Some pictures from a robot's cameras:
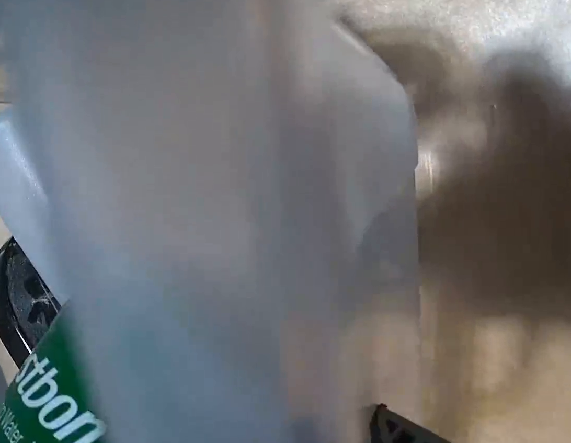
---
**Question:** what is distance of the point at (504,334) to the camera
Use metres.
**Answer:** 0.250 m.

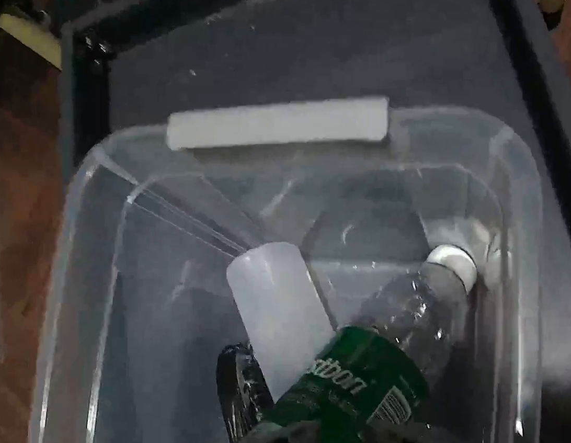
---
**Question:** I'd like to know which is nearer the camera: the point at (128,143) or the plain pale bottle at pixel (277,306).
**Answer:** The point at (128,143).

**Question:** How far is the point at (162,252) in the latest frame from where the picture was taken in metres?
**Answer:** 0.297 m.

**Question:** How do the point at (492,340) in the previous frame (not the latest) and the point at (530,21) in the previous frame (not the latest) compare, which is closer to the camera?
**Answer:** The point at (530,21) in the previous frame (not the latest).

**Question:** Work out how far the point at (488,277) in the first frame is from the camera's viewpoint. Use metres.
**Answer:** 0.247 m.

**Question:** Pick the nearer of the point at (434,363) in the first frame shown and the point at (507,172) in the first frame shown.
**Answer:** The point at (507,172) in the first frame shown.

